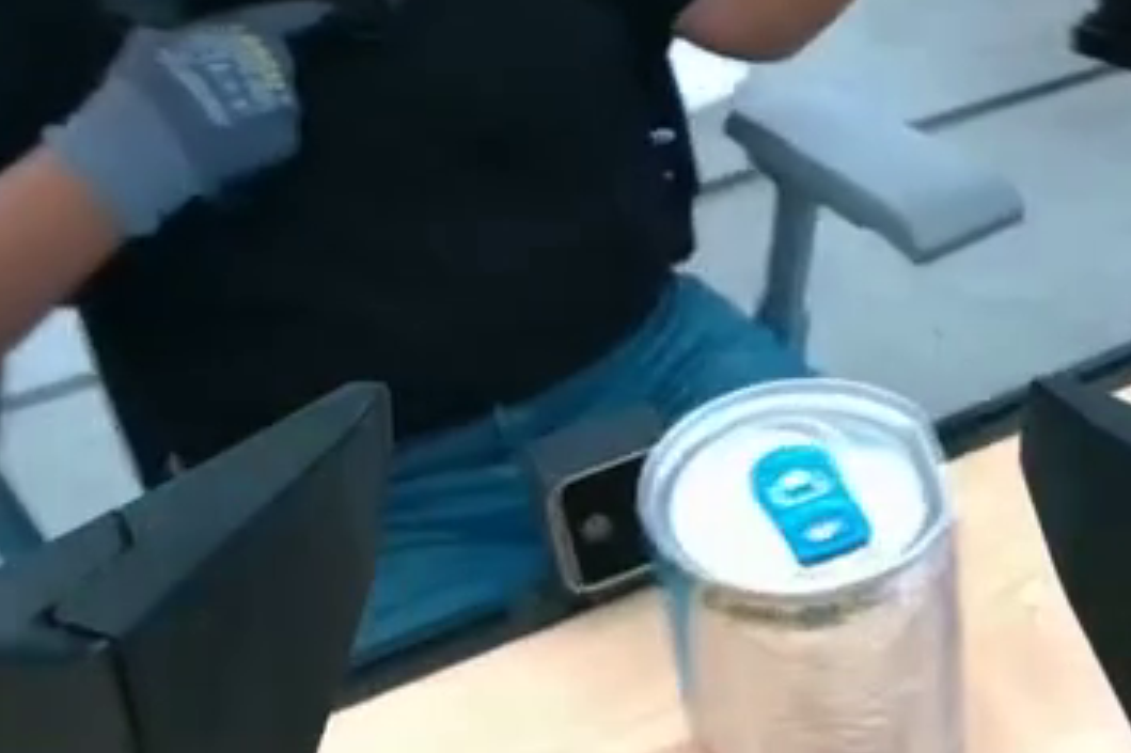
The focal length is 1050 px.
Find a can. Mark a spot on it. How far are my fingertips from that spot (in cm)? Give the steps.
Where the fingertips would meet: pixel (723, 419), depth ≈ 10.9 cm
Can: pixel (792, 485), depth ≈ 17.3 cm
Forward = object depth - fingertip depth = 17.3 - 10.9 = 6.4 cm
Right of the fingertips ≈ 1.8 cm
Down from the fingertips ≈ 2.2 cm
Distance = √(forward² + right² + down²) = √(6.4² + 1.8² + 2.2²) = 7.0 cm
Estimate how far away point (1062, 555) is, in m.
0.100
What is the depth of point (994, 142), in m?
2.339
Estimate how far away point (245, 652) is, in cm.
7.5
